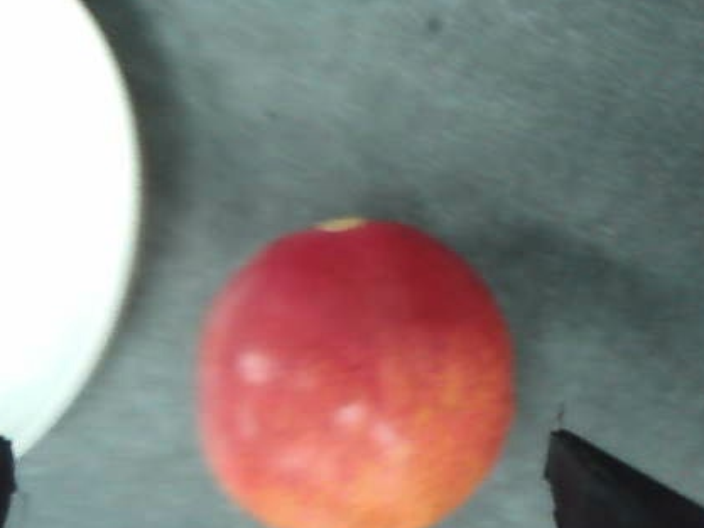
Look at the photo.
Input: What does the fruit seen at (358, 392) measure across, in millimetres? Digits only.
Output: 79
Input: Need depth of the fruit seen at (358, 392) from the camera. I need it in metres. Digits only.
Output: 0.159
